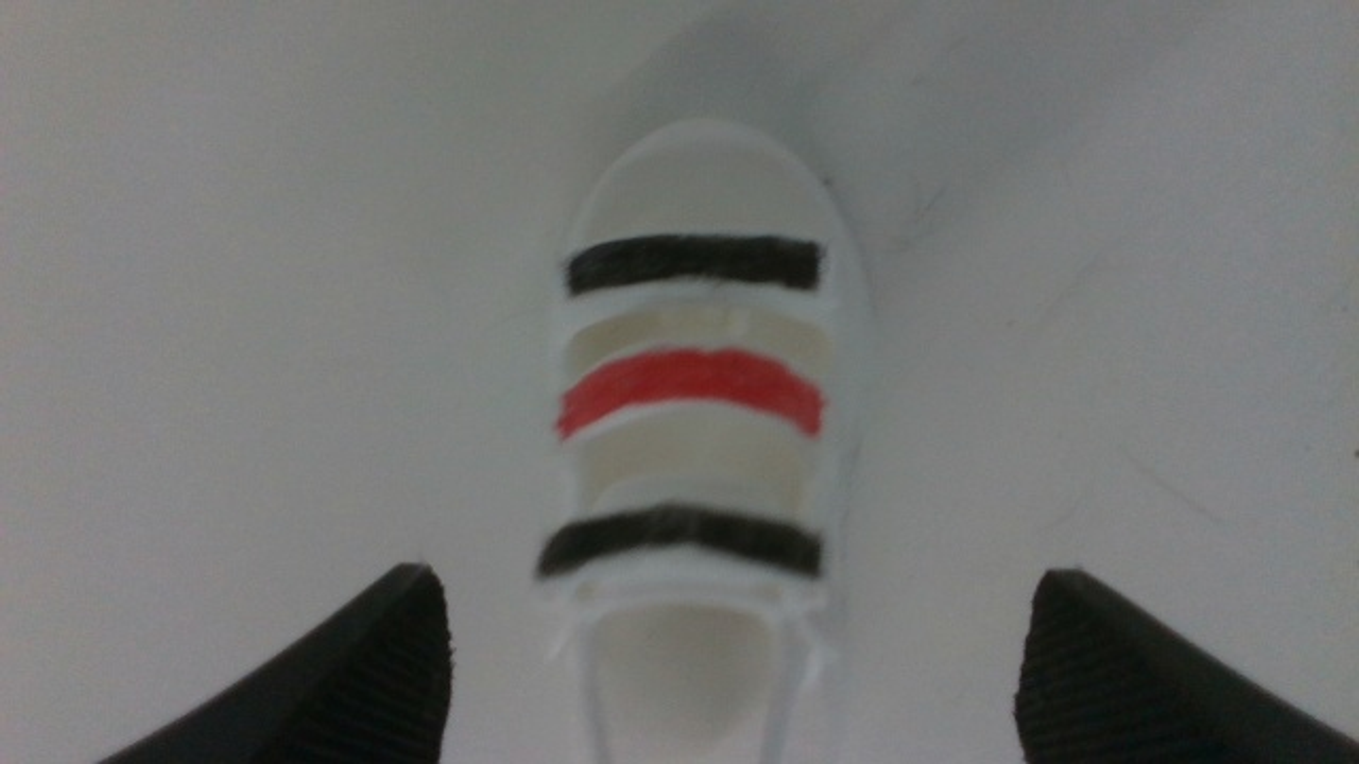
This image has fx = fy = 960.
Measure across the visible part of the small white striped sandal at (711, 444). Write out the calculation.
Real span ≈ 5.4 cm
Endpoints: (558, 435), (855, 453)
Span in the image = sqrt((855 - 558)^2 + (453 - 435)^2) = 298 px
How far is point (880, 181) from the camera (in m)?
0.17
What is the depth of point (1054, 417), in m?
0.17
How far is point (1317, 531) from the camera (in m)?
0.16
